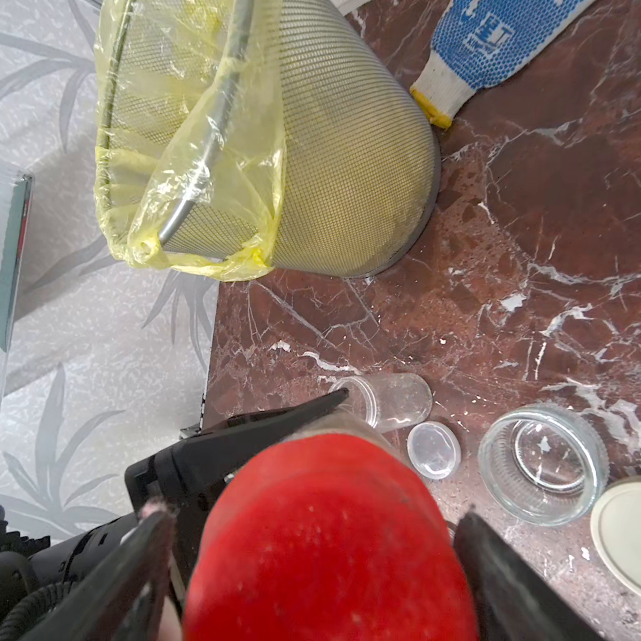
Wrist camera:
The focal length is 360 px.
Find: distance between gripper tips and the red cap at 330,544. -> roughly 1.2 inches
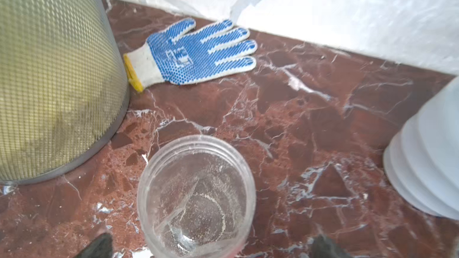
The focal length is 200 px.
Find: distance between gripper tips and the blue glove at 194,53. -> roughly 11.4 inches
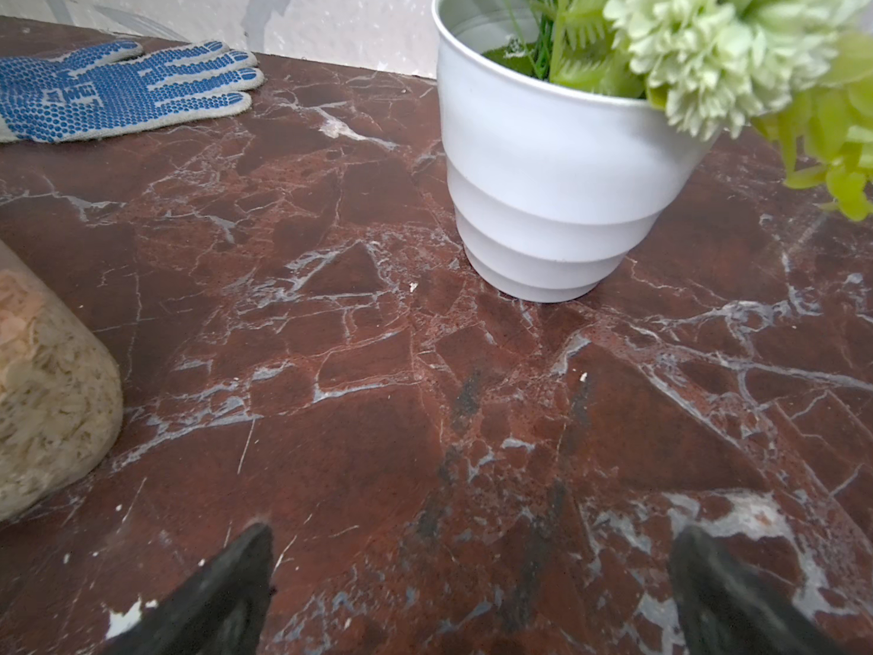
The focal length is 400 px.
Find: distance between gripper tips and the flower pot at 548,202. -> roughly 4.5 inches
